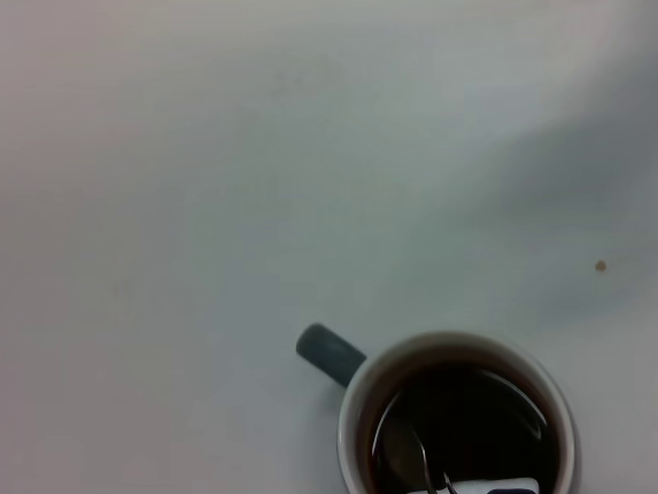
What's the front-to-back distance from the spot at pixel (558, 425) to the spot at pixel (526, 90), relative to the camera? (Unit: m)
0.129
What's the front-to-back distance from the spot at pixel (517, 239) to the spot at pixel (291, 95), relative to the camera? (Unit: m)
0.061
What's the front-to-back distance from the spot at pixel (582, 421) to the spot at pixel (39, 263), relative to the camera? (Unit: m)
0.099
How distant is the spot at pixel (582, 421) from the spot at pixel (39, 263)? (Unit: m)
0.303
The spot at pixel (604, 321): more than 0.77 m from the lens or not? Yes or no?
No
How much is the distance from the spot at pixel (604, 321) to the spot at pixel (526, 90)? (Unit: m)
0.128
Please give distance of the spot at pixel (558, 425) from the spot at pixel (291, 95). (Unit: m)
0.242
